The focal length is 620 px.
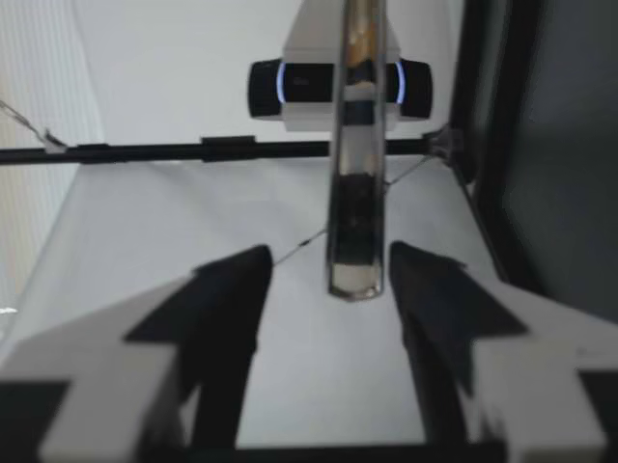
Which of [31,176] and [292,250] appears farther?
[31,176]

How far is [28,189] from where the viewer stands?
1107mm

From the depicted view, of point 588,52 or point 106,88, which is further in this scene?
point 106,88

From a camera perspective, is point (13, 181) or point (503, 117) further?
point (13, 181)

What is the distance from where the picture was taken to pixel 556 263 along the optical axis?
62.0cm

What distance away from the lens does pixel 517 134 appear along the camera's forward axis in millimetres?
709

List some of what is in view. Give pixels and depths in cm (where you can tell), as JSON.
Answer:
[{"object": "black webcam", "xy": [291, 89]}, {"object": "shiny metal fork", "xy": [356, 193]}, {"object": "horizontal black bar", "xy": [194, 150], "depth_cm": 94.0}]

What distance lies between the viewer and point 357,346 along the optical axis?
26.92 inches

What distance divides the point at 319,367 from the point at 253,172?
1.206 feet

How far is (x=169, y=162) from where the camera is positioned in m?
0.944

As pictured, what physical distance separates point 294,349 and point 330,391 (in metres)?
0.066

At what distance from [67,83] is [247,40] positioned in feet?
1.026

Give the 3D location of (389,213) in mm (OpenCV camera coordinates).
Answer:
(85, -20, 858)

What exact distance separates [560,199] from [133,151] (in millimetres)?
625

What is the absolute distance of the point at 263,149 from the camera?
3.092ft

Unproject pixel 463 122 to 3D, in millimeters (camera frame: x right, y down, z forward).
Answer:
(201, -159, 919)

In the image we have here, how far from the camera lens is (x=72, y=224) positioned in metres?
0.835

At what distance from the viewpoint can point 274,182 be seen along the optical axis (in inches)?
35.67
